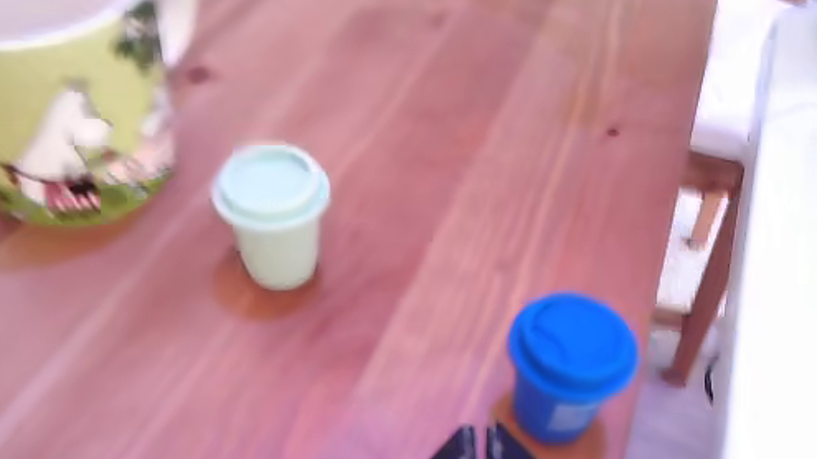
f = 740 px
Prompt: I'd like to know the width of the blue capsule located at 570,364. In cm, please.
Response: 3.4cm

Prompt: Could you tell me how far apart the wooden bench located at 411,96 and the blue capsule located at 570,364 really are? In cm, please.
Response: 18.5cm

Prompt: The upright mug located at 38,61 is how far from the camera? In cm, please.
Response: 21.7cm

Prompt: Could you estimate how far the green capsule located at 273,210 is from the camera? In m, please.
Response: 0.230m

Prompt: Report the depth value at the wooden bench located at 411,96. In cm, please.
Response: 34.3cm

